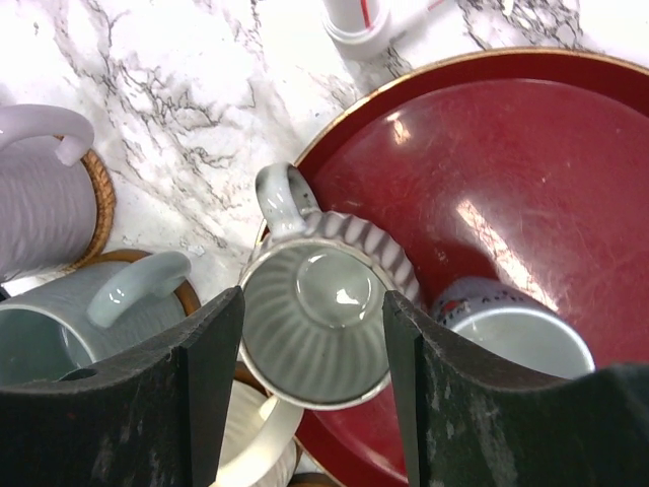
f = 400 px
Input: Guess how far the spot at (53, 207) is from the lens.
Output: about 242mm
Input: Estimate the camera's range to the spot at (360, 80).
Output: about 241mm
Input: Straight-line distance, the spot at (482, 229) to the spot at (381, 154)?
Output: about 77mm
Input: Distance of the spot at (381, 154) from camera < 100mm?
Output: no
